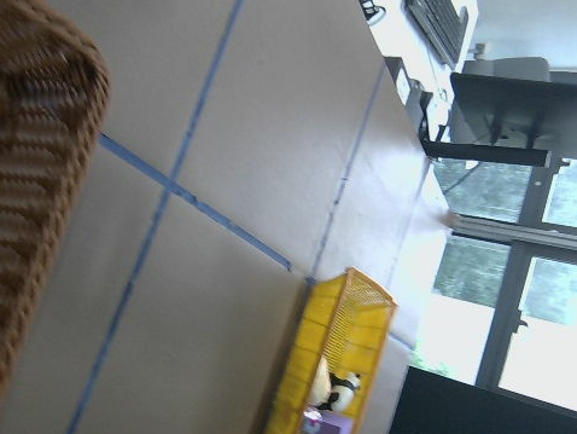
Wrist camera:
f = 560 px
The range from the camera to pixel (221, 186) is 63.4cm.
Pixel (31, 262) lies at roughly 36.0cm from the camera.
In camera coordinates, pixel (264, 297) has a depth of 77.3cm.
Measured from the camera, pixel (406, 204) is 125.3cm away.
